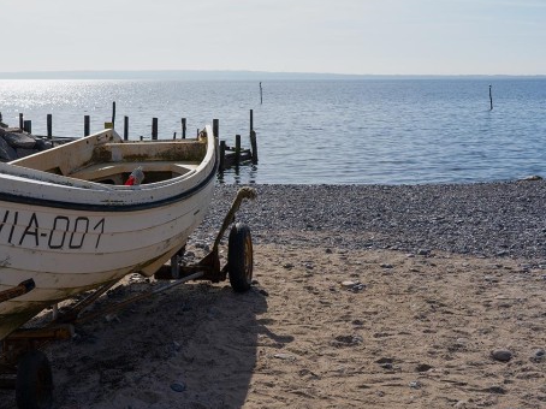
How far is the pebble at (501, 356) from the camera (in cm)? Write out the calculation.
Edge pixels: (490, 355), (512, 356)
True size ≈ 19.0 cm
Size in pixels = √((512 - 490)² + (356 - 355)²) = 22 px
Focal length ≈ 800 px
Depth = focal length × true size / size in pixels = 800 × 19.0 / 22 = 690.9 cm
